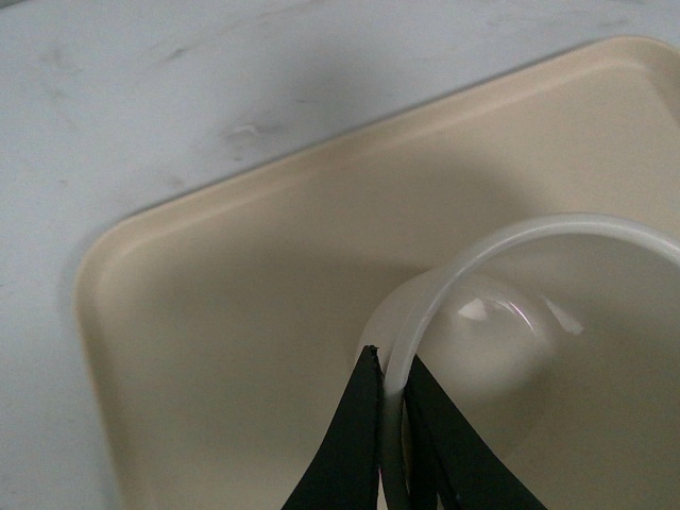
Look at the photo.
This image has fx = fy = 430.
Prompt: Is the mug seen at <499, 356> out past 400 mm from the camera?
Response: no

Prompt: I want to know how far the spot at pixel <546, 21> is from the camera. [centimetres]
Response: 21.5

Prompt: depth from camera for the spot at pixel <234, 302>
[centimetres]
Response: 18.5

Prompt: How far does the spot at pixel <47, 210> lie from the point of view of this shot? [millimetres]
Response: 199

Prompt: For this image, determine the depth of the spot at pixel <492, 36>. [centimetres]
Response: 21.4

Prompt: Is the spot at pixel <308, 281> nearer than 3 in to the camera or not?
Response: no

